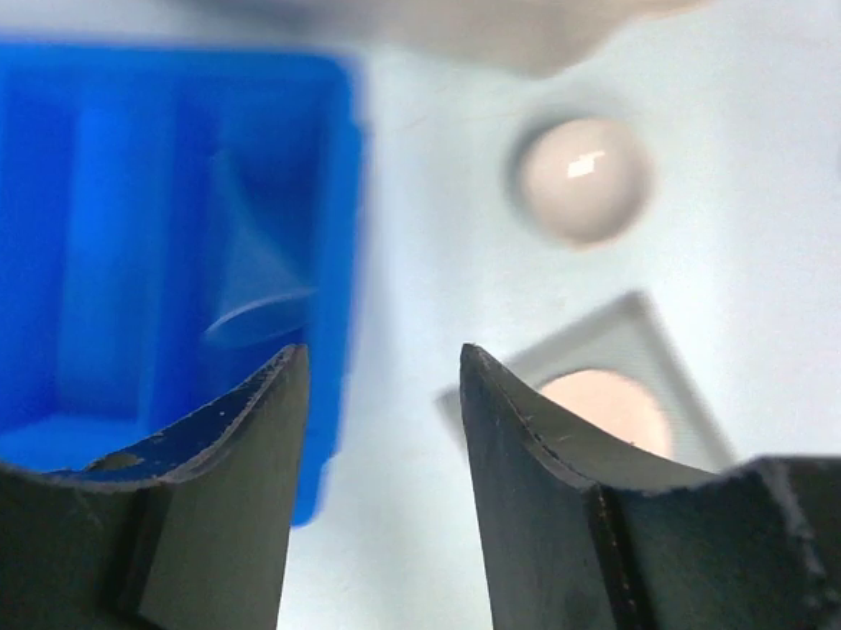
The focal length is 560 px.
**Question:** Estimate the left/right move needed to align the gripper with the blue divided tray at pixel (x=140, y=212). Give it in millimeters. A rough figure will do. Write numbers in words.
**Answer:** Left: one hundred thirty-nine millimetres

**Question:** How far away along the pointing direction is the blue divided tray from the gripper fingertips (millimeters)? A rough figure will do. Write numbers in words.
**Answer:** One hundred fifty-five millimetres

